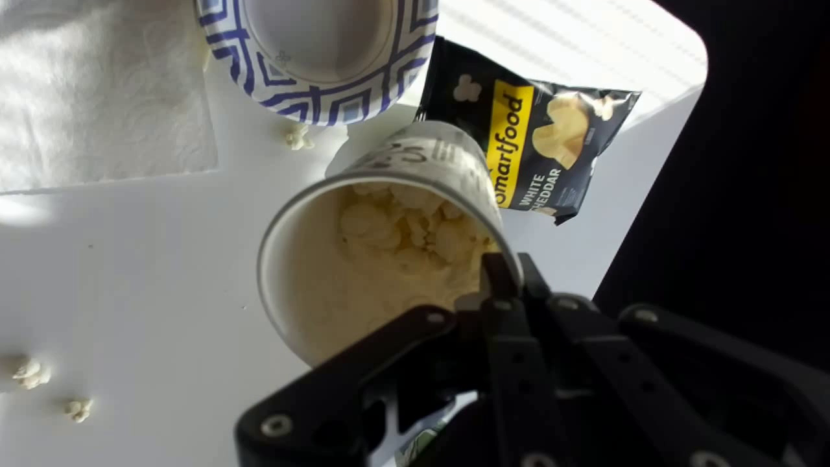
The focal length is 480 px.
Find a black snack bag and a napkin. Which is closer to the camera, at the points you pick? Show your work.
Black snack bag: pixel (543, 125), depth ≈ 34.7 cm
Napkin: pixel (105, 117), depth ≈ 30.5 cm
Compare the depths: 30.5 < 34.7
Closer to the camera: napkin
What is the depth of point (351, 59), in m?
0.343
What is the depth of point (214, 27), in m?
0.280
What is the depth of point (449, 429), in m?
0.088
